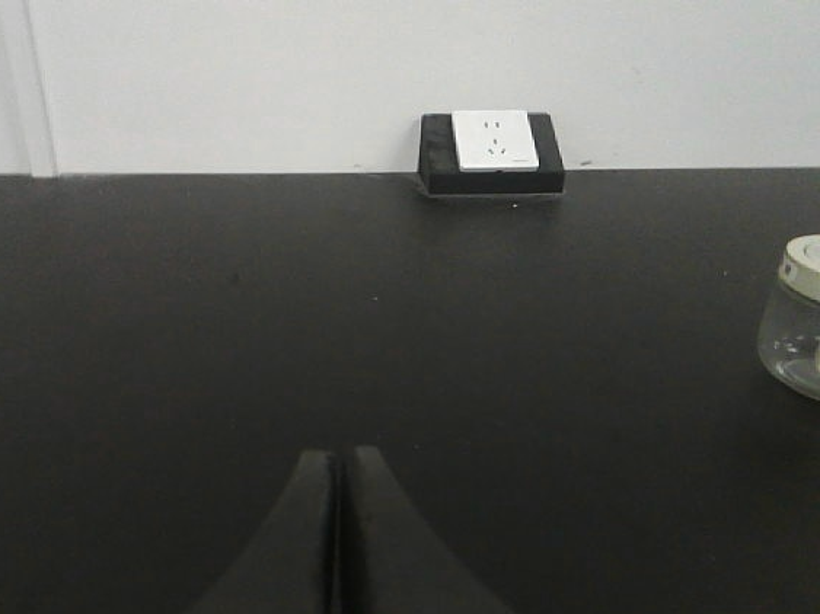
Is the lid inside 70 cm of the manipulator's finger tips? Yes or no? yes
